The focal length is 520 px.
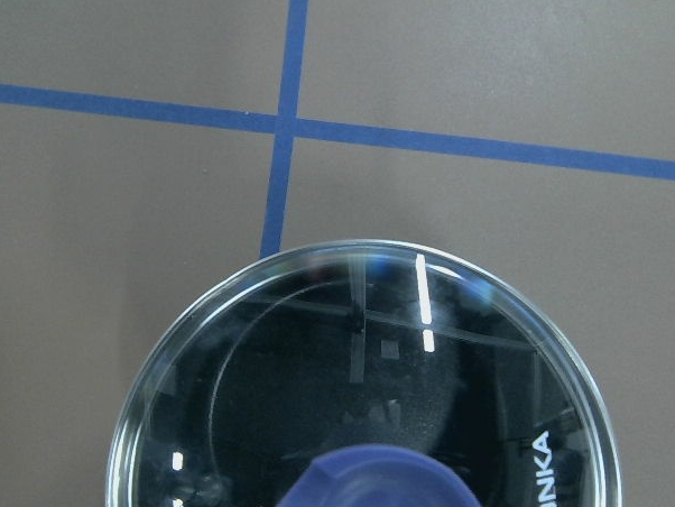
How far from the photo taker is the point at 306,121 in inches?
10.93

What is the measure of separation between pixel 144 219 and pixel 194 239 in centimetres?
2.9

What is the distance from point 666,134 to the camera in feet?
0.91

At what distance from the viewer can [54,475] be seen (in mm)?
267

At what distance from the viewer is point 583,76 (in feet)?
0.92

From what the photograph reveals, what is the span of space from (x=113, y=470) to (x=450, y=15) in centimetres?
27.5

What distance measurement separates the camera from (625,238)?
27.5 cm

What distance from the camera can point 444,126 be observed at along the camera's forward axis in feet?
0.91

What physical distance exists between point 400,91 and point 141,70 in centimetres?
13.9

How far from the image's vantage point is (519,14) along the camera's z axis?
0.922ft

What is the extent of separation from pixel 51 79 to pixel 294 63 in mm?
131

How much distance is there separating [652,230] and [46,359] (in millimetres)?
325

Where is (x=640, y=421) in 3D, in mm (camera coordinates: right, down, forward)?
(158, 87, 269)

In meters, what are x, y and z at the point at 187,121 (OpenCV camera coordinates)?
(-0.080, -0.070, 0.278)

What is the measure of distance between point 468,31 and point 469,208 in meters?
0.10

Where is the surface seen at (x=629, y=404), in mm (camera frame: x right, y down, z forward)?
(152, 79, 270)

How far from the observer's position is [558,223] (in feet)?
0.90

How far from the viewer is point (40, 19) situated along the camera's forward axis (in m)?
0.28
